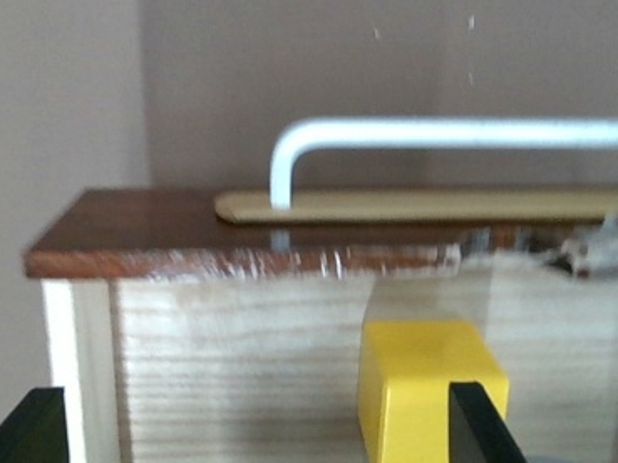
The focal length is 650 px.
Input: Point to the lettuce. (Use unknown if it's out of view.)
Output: unknown
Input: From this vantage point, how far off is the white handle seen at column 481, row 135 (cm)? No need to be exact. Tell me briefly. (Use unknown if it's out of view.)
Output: About 23 centimetres.
